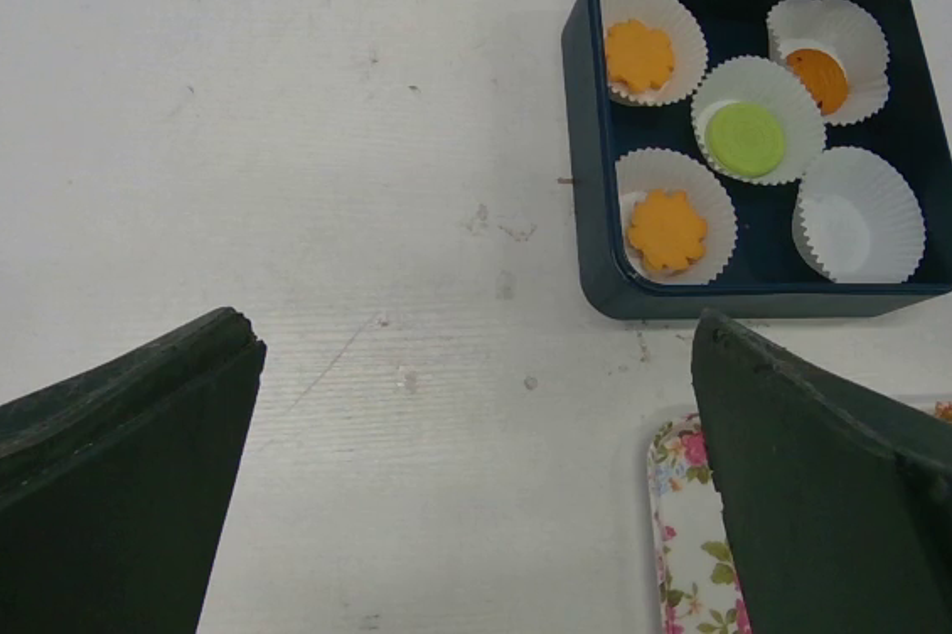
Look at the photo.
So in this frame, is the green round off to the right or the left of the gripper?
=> right
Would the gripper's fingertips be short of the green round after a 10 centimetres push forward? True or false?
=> true
